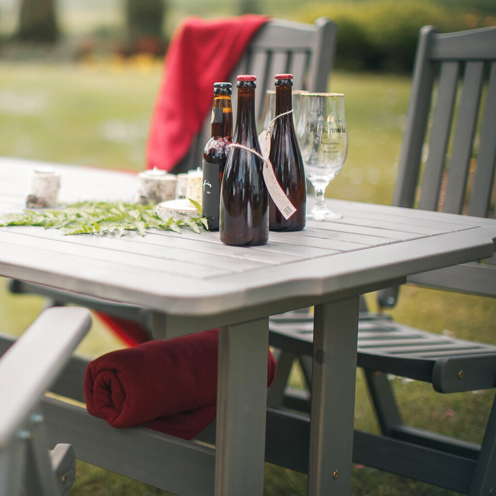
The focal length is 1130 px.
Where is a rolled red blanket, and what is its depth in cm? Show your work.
Location: (159, 385)
Edge pixels: (85, 395), (274, 368)
Span in pixels = √((274 − 85)² + (395 − 368)²) = 191 px
True span ≈ 29.8 cm
Depth = focal length × true span ÷ span in pixels = 1130 × 29.8 ÷ 191 = 176.3 cm
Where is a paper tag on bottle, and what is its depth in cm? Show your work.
Location: (272, 184)
Edge pixels: (239, 144), (291, 215)
Span in pixels = √((291 − 239)² + (215 − 144)²) = 88 px
True span ≈ 12.7 cm
Depth = focal length × true span ÷ span in pixels = 1130 × 12.7 ÷ 88 = 163.1 cm
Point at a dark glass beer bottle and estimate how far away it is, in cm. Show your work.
Location: (244, 179)
Edge pixels: (244, 243), (245, 74)
Span in pixels = √((245 − 244)² + (243 − 74)²) = 169 px
True span ≈ 24.1 cm
Depth = focal length × true span ÷ span in pixels = 1130 × 24.1 ÷ 169 = 161.1 cm
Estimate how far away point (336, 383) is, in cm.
169.5
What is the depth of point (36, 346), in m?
1.306
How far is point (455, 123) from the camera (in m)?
2.334
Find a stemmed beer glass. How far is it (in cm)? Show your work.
Location: (321, 145)
Edge pixels: (321, 219), (323, 93)
Span in pixels = √((323 − 321)² + (219 − 93)²) = 126 px
True span ≈ 20.0 cm
Depth = focal length × true span ÷ span in pixels = 1130 × 20.0 ÷ 126 = 179.4 cm
